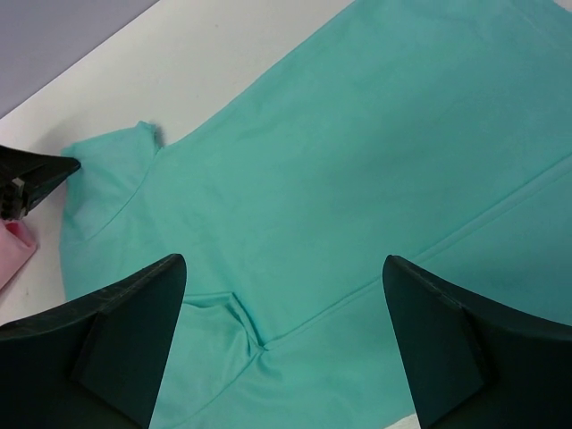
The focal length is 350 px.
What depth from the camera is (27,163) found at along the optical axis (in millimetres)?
402

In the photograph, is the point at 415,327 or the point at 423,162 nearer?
the point at 415,327

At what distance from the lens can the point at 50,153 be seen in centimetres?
48.4

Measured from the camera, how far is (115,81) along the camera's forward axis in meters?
0.458

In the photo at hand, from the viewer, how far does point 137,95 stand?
0.439 metres

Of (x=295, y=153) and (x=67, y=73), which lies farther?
(x=67, y=73)

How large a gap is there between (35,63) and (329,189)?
44.9 cm

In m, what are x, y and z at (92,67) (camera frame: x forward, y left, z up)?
(0.480, 0.264, 0.201)

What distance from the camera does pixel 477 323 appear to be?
75 mm

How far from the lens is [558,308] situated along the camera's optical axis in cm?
24.7

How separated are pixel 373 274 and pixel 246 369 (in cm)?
14.6

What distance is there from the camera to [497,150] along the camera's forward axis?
277mm

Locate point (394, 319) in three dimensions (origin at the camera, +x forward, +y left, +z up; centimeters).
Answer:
(13.2, -4.2, -4.0)

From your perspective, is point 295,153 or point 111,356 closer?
point 111,356

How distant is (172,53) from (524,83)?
373 millimetres

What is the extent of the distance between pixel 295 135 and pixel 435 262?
0.174 metres

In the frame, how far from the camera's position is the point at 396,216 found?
0.300m

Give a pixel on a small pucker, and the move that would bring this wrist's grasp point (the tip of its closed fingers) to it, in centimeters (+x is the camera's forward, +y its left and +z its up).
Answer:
(241, 326), offset (18.3, 3.7, -8.8)
